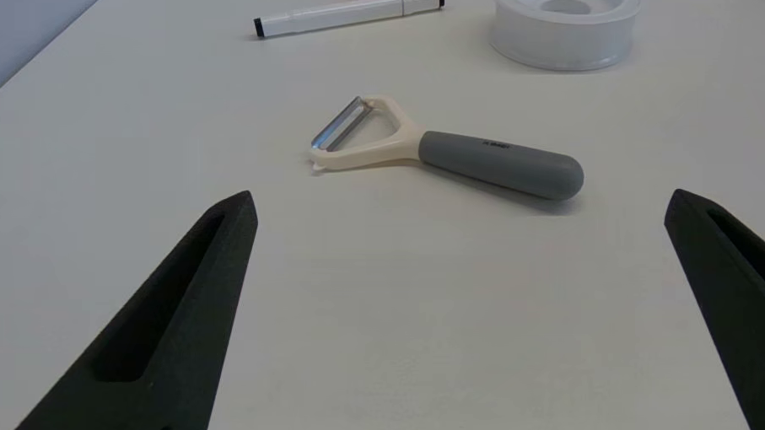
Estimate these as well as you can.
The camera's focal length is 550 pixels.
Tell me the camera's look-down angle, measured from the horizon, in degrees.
41
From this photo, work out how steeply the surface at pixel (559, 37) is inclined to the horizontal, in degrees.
84
